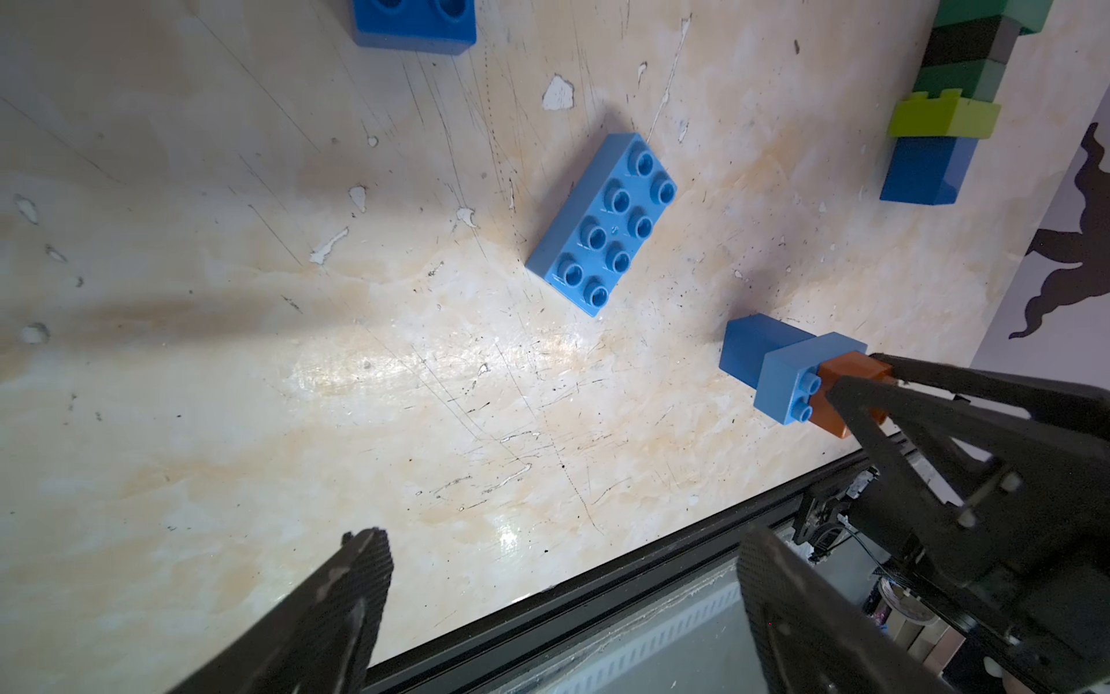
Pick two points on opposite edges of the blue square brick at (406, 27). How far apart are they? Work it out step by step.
True size ≈ 3.2 cm
Endpoints: (353, 27), (476, 27)
Apparent size = 476 - 353 = 123 px
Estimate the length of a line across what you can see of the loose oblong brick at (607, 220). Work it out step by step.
True size ≈ 3.5 cm
Endpoints: (570, 196), (642, 243)
Apparent size = √((642 - 570)² + (243 - 196)²) = 86 px
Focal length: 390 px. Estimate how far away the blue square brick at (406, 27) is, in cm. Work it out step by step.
Distance = focal length × true size / apparent size = 390 × 3.2 / 123 = 10.1 cm
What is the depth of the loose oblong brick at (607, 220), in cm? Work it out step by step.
Distance = focal length × true size / apparent size = 390 × 3.5 / 86 = 15.9 cm
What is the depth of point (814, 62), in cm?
20.3
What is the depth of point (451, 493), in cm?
18.7
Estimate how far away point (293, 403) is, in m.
0.140
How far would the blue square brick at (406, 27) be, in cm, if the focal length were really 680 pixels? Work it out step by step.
Distance = focal length × true size / apparent size = 680 × 3.2 / 123 = 17.7 cm
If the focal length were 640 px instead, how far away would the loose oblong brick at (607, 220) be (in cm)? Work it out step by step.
Distance = focal length × true size / apparent size = 640 × 3.5 / 86 = 26.0 cm
